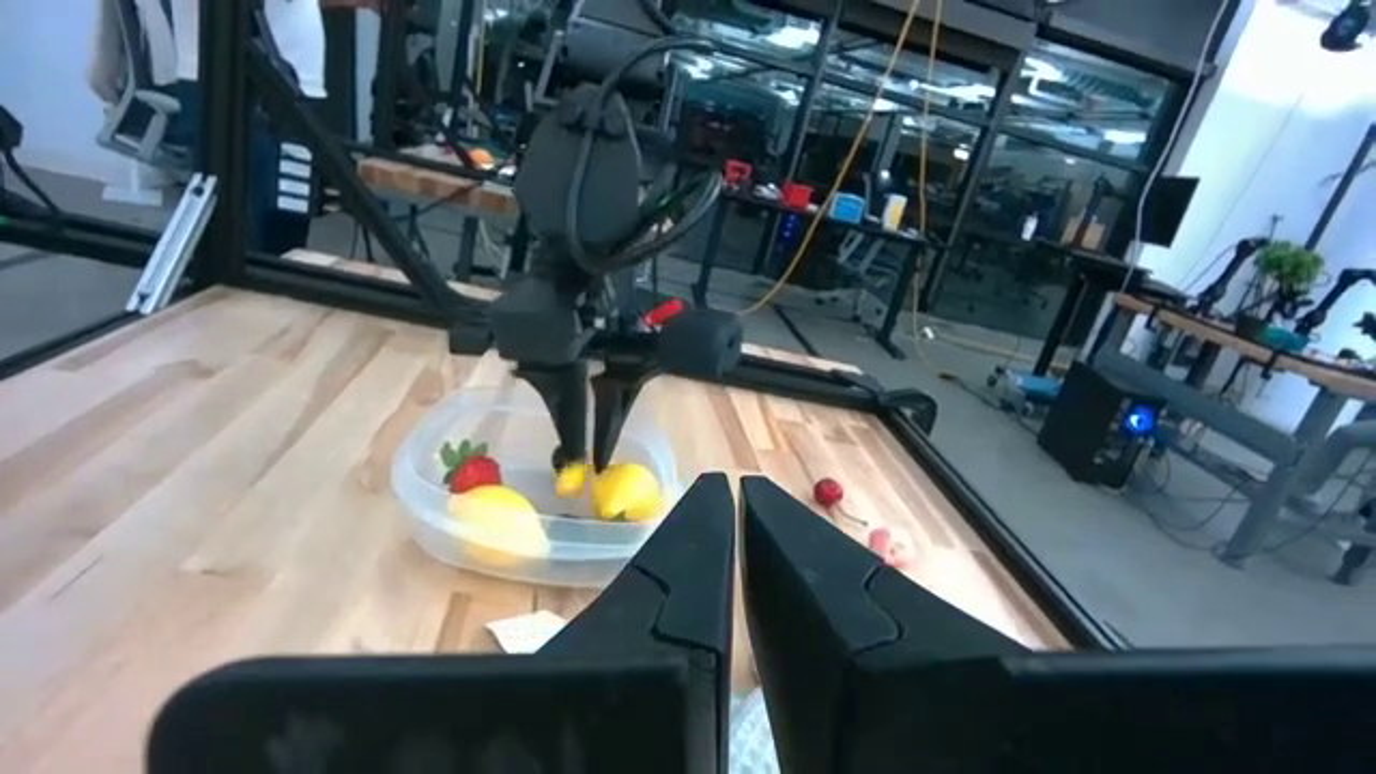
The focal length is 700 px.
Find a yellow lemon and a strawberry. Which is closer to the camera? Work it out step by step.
Yellow lemon: pixel (495, 512), depth ≈ 38.5 cm
Strawberry: pixel (469, 469), depth ≈ 42.6 cm
Comparison: 38.5 < 42.6
Answer: yellow lemon
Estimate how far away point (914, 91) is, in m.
4.351
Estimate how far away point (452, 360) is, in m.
0.675
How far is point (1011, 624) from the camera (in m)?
0.485
